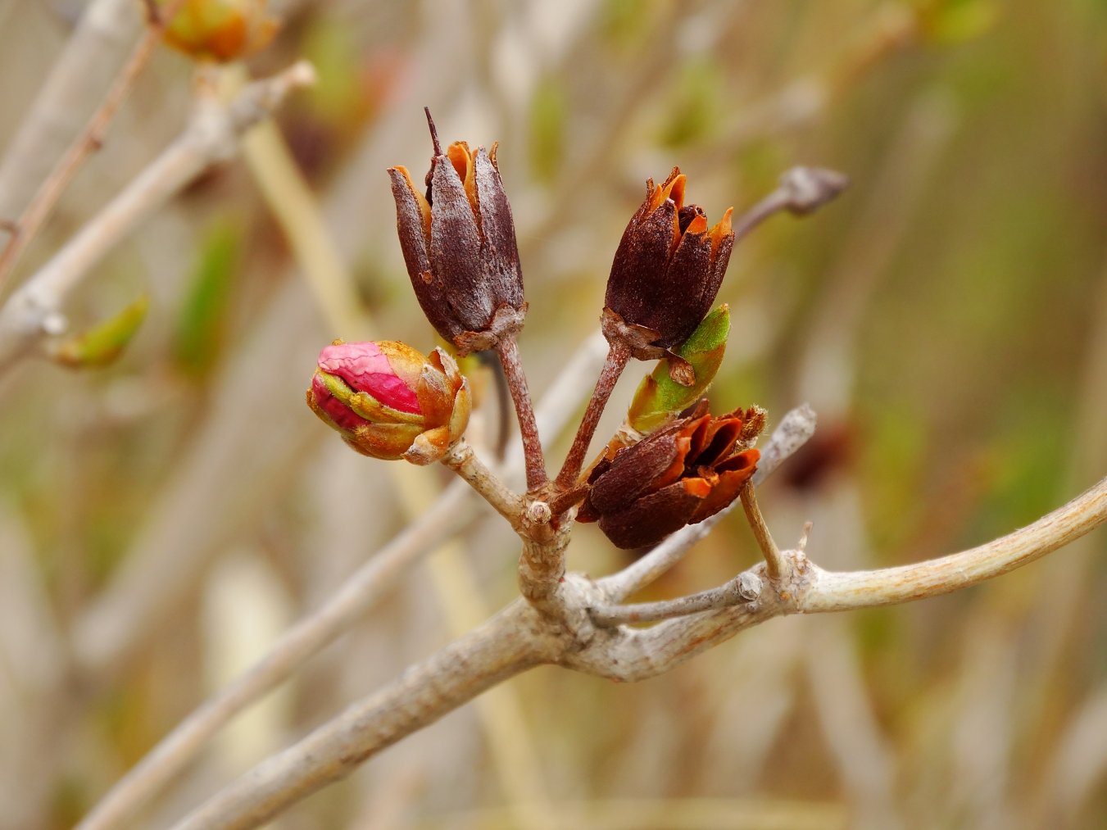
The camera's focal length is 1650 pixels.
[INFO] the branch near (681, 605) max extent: 1.0 centimetres
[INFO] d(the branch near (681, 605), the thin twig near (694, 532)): 1.2 centimetres
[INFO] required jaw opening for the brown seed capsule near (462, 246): 0.7 centimetres
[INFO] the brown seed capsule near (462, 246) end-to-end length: 1.5 centimetres
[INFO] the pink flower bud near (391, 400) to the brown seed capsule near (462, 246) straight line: 1.1 centimetres
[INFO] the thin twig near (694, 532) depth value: 11.2 centimetres
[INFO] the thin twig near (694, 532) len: 1.8 centimetres
